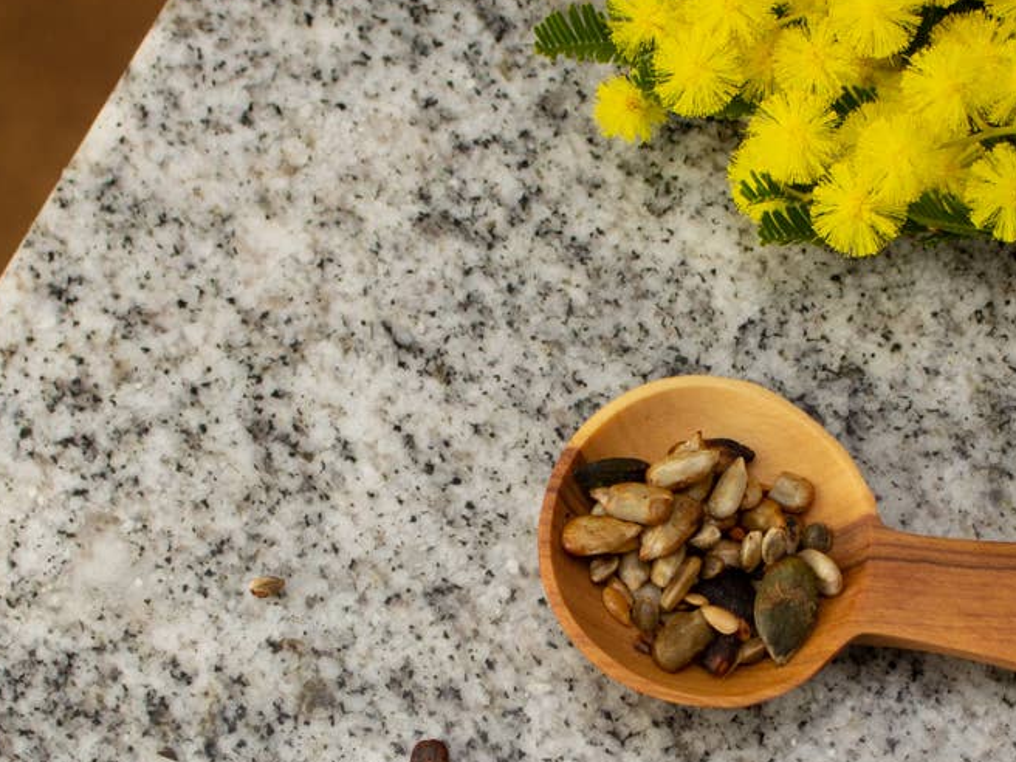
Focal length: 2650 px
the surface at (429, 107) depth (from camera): 34.1 centimeters.
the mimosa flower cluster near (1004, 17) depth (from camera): 30.3 centimeters.
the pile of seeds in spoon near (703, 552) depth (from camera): 32.0 centimeters.
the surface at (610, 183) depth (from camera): 34.1 centimeters.
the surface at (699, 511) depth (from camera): 32.0 centimeters.
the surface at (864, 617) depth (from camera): 31.4 centimeters.
